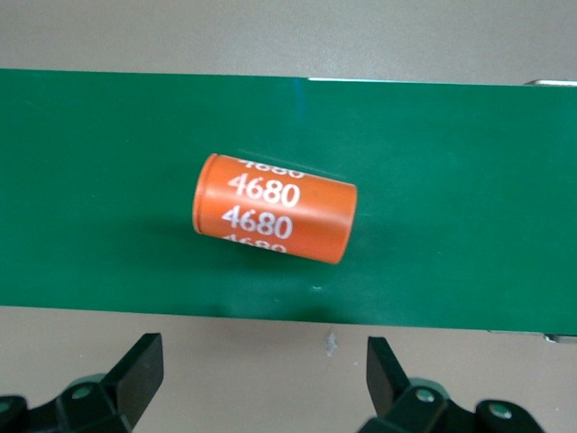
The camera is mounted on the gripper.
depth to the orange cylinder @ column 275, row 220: 7 inches
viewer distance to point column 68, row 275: 9 inches
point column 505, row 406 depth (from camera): 4 inches
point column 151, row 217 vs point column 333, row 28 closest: point column 151, row 217
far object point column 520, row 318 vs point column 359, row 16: point column 359, row 16
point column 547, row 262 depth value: 8 inches
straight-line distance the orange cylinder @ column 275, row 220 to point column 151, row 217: 4 inches
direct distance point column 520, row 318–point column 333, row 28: 9 inches
